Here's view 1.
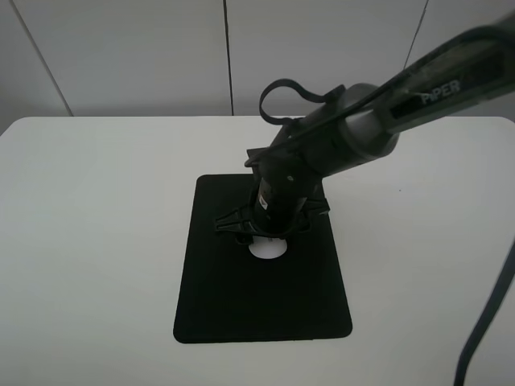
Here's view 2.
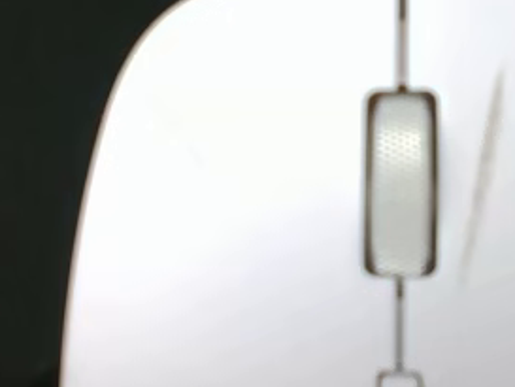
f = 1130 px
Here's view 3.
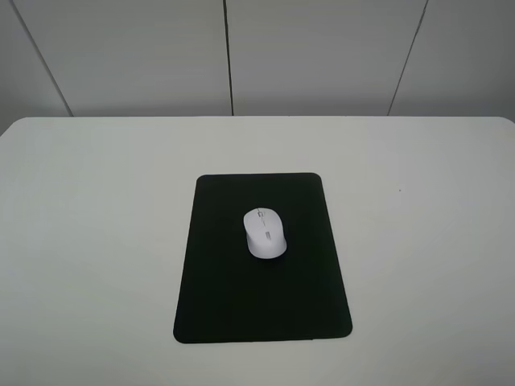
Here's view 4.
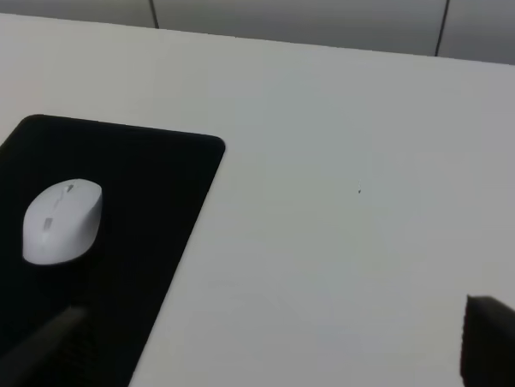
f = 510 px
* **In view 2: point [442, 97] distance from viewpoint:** 97 millimeters
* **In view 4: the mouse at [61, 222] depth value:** 444 millimeters
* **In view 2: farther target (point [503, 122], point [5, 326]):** Point [5, 326]
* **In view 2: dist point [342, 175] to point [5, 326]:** 54 millimeters
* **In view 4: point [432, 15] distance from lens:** 690 millimeters
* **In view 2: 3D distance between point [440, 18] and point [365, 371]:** 31 millimeters
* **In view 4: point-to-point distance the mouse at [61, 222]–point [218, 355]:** 178 millimeters
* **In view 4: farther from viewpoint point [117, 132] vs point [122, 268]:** Point [117, 132]
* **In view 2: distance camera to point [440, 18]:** 98 millimeters
